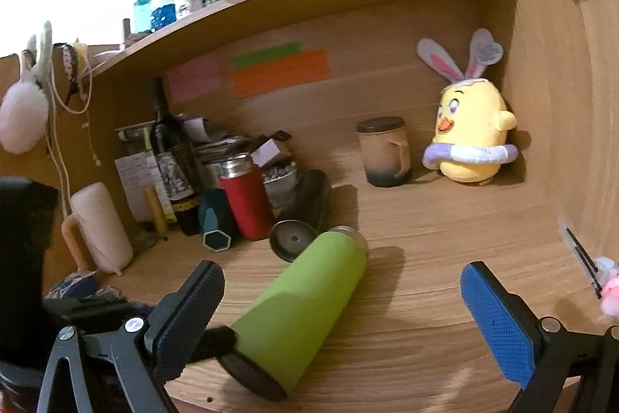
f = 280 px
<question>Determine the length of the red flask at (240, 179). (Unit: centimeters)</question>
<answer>13</answer>
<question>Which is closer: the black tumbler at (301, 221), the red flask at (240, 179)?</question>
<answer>black tumbler</answer>
